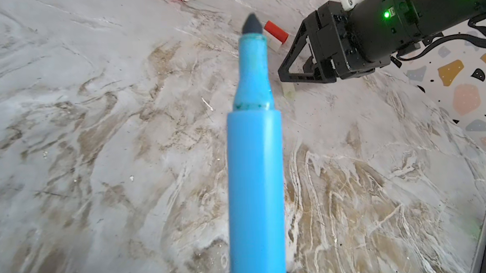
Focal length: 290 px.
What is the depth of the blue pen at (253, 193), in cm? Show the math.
Actual size ≈ 1.3 cm
Endpoints: (229, 194), (283, 192)
Size in pixels = √((283 - 229)² + (194 - 192)²) = 54 px
Depth = focal length × actual size / size in pixels = 290 × 1.3 / 54 = 7.0 cm
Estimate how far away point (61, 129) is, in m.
0.218
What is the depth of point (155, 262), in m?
0.194
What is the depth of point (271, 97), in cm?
7.3
